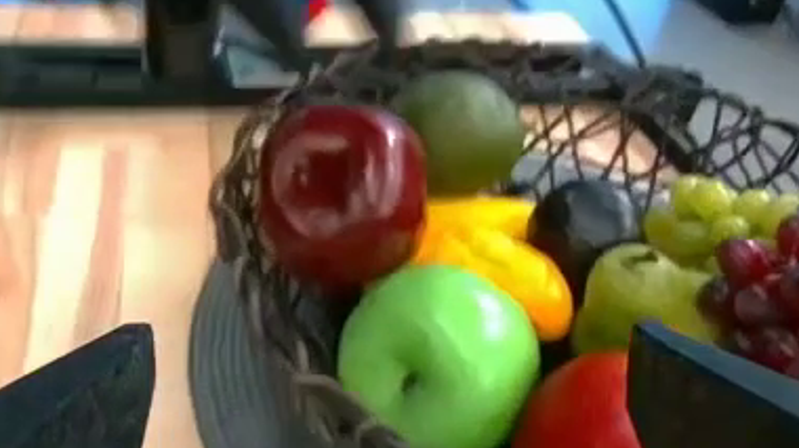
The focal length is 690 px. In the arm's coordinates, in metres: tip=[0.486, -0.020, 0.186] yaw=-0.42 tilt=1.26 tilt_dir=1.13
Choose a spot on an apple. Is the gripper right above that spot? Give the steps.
Apple: at (438, 343)
Where the gripper would land: below the picture
Offset right in the picture ≈ 0.035 m
Offset up in the picture ≈ 0.102 m
Picture right, in the arm's axes = (cos(yaw), sin(yaw)) = (cos(-0.42), sin(-0.42)) = (0.913, -0.408)
Picture up, in the arm's axes = (-sin(yaw), cos(yaw)) = (0.408, 0.913)
Move = offset right × picture right + offset up × picture up = 0.035 × (0.913, -0.408) + 0.102 × (0.408, 0.913) = (0.074, 0.079) m
Target = tip + move = (0.486, -0.020) + (0.074, 0.079) = (0.560, 0.059) m
Length of the move = √(0.074² + 0.079²) = 0.108 m
Lined up (within 0.02 m)? 0.108 ≥ 0.02, so no
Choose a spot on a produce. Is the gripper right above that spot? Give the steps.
Produce: at (339, 167)
Where the gripper would land: below the picture
Offset right in the picture ≈ -0.005 m
Offset up in the picture ≈ 0.164 m
Picture right, in the arm's axes = (cos(yaw), sin(yaw)) = (cos(-0.42), sin(-0.42)) = (0.913, -0.408)
Picture up, in the arm's axes = (-sin(yaw), cos(yaw)) = (0.408, 0.913)
Move = offset right × picture right + offset up × picture up = -0.005 × (0.913, -0.408) + 0.164 × (0.408, 0.913) = (0.062, 0.152) m
Target = tip + move = (0.486, -0.020) + (0.062, 0.152) = (0.548, 0.132) m
Length of the move = √(0.062² + 0.152²) = 0.164 m
Lined up (within 0.02 m)? 0.164 ≥ 0.02, so no
